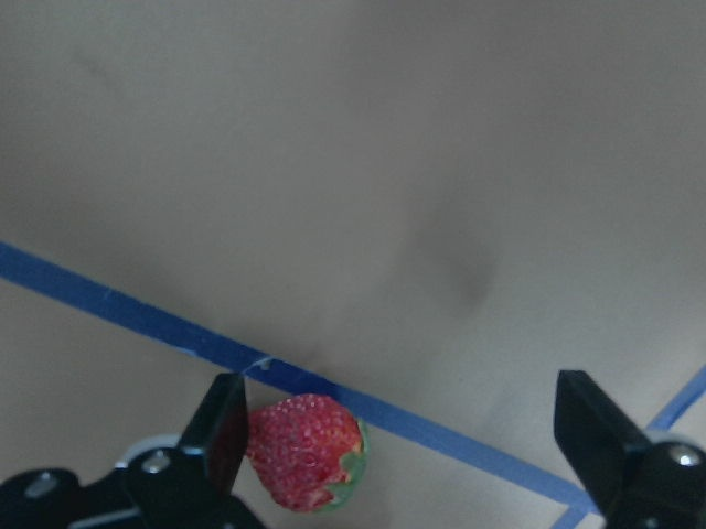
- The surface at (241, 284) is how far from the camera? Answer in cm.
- ~14.0 centimeters
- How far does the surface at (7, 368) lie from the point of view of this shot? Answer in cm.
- ~14.0 centimeters
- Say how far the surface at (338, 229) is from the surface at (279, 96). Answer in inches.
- ~1.4 inches
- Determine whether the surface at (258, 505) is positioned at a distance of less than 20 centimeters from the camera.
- yes
